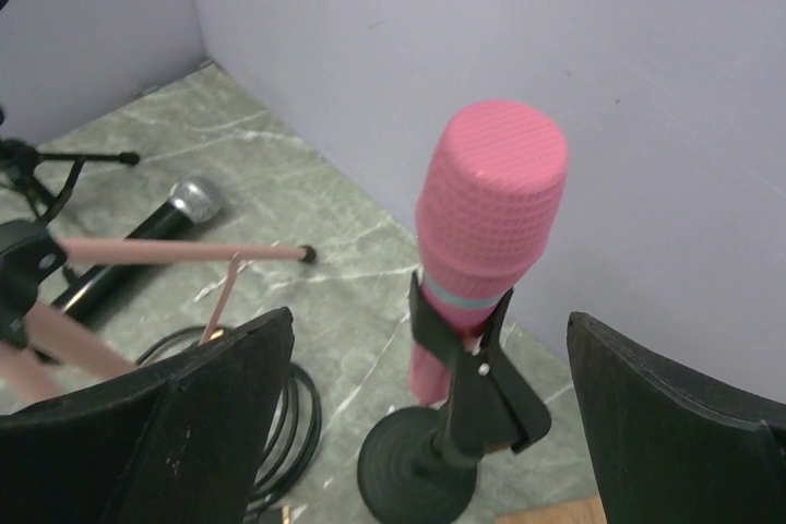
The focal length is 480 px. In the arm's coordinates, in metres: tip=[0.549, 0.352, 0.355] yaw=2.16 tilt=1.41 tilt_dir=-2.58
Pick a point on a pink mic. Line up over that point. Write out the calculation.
Pink mic: at (489, 199)
Going straight down, the gripper lands at: (390, 463)
Error right in the image ~ 0.012 m
Error up in the image ~ 0.017 m
Image right, in the arm's axes = (cos(yaw), sin(yaw)) = (cos(2.16), sin(2.16)) = (-0.556, 0.831)
Image up, in the arm's axes = (-sin(yaw), cos(yaw)) = (-0.831, -0.556)
Move = error right * image right + error up * image up = 0.012 * (-0.556, 0.831) + 0.017 * (-0.831, -0.556) = (-0.021, 0.001) m
Goal = tip + move = (0.549, 0.352) + (-0.021, 0.001) = (0.528, 0.353) m
Length of the move = sqrt((-0.021)**2 + 0.001**2) = 0.021 m
Lined up to begin with (within 0.02 m)? 0.021 >= 0.02, so no
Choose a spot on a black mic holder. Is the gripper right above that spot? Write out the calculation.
Black mic holder: at (489, 403)
Going straight down, the gripper lands at: (390, 463)
Error right in the image ~ 0.029 m
Error up in the image ~ -0.014 m, ignoring height (the point only appears above the landing spot because of the viewpoint)
Image right, in the arm's axes = (cos(yaw), sin(yaw)) = (cos(2.16), sin(2.16)) = (-0.556, 0.831)
Image up, in the arm's axes = (-sin(yaw), cos(yaw)) = (-0.831, -0.556)
Move = error right * image right + error up * image up = 0.029 * (-0.556, 0.831) + (-0.014) * (-0.831, -0.556) = (-0.004, 0.032) m
Goal = tip + move = (0.549, 0.352) + (-0.004, 0.032) = (0.545, 0.384) m
Length of the move = sqrt((-0.004)**2 + 0.032**2) = 0.032 m
Lined up (within 0.02 m)? 0.032 >= 0.02, so no
